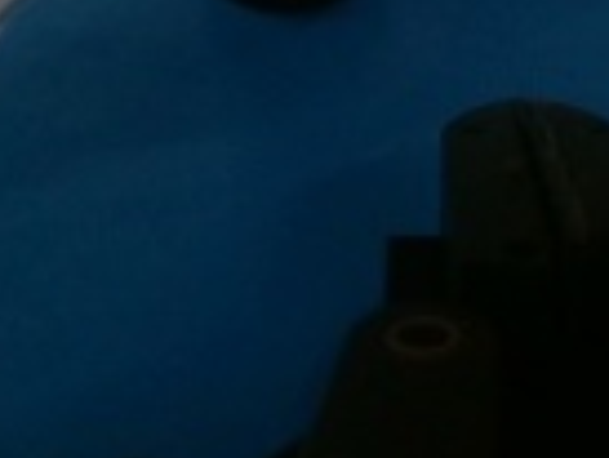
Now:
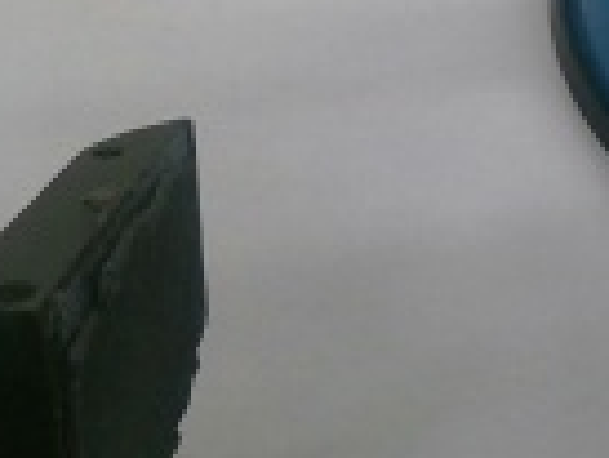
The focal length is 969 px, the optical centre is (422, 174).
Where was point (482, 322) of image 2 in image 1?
out of view
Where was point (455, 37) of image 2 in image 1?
out of view
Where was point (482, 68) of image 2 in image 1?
out of view
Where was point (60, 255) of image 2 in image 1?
on the gripper
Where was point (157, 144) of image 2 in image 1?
on the gripper
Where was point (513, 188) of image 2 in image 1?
out of view
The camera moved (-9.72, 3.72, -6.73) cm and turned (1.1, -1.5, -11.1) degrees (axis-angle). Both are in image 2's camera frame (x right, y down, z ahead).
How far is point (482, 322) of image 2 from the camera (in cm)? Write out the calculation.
Match in image 1: out of view, so can't triangulate
Depth by eye ≈ 15.4 cm
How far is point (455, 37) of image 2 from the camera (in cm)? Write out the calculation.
Match in image 1: out of view, so can't triangulate
Depth by eye ≈ 19.5 cm
